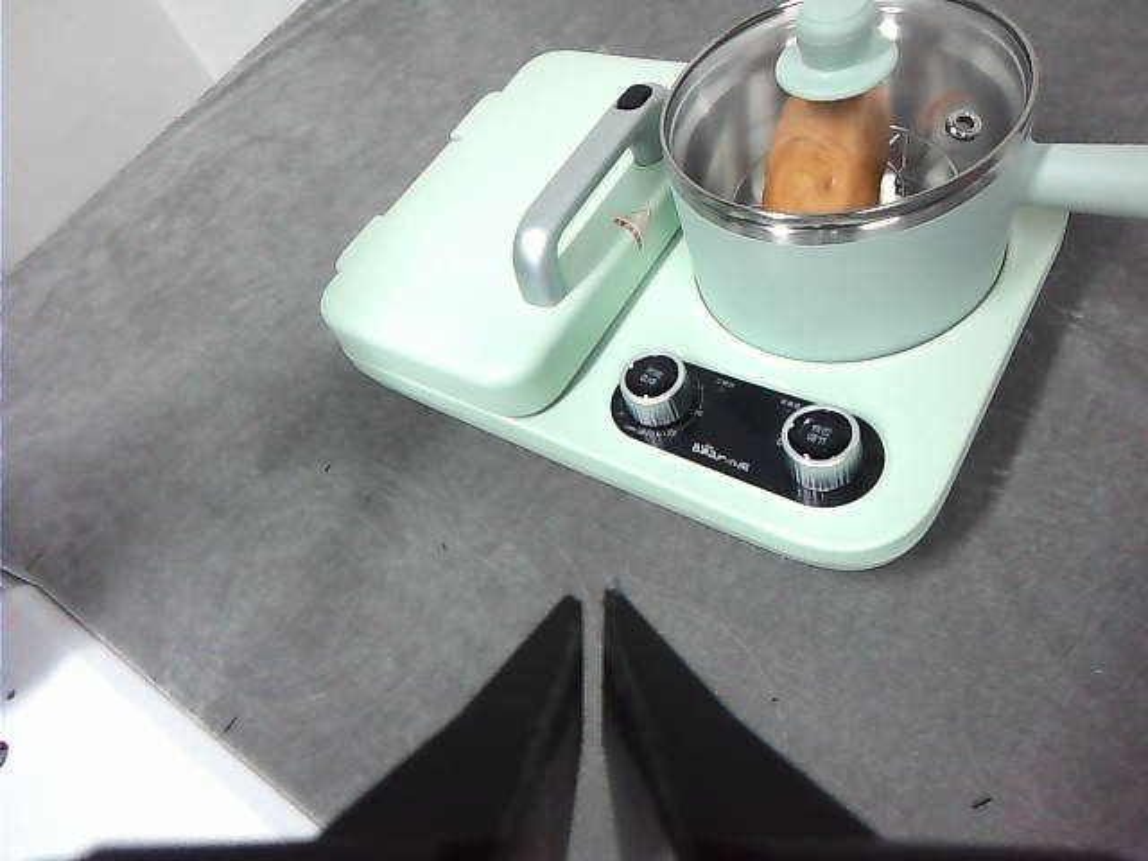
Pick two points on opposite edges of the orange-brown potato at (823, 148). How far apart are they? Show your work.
Physical span ≈ 5.3 cm
Edge pixels: (772, 148), (888, 148)
Span in the image = 888 - 772 = 116 px
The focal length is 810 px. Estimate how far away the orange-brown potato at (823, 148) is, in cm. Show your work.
Depth = focal length * physical span / span in the image = 810 * 5.3 / 116 = 37.0 cm
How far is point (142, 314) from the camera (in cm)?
67.0
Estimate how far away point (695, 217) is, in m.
0.366
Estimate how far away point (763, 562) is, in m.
0.401
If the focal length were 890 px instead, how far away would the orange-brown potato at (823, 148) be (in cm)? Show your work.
Depth = focal length * physical span / span in the image = 890 * 5.3 / 116 = 40.7 cm
